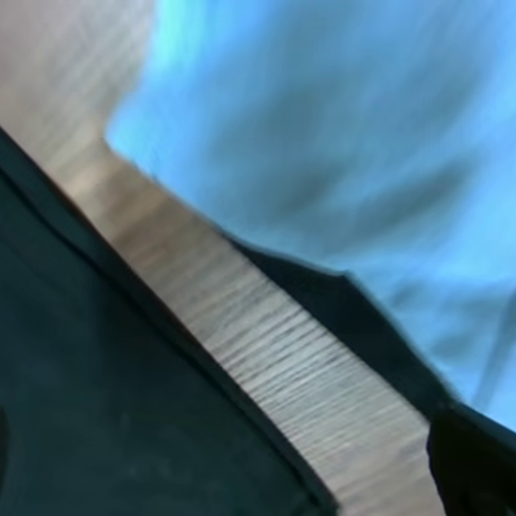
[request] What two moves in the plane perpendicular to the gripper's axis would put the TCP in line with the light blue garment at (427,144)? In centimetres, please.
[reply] 5.6 centimetres right; 4.7 centimetres up
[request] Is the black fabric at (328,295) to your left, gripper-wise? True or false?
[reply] false
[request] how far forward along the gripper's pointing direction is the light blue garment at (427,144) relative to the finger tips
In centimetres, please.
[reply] 5.5 centimetres
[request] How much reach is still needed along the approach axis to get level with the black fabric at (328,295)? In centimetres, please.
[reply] 6.6 centimetres
